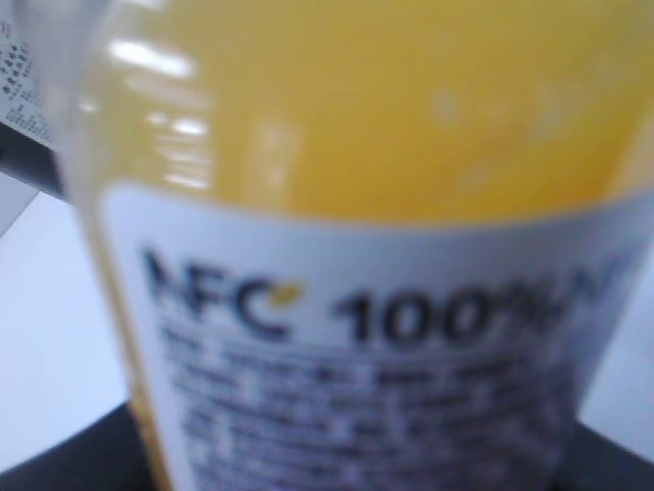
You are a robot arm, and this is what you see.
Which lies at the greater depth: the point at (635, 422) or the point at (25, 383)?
point at (25, 383)
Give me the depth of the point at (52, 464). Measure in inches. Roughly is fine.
3
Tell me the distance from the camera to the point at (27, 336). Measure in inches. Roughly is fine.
14
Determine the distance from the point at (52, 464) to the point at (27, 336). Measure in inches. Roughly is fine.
14
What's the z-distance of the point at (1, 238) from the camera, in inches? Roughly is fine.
18
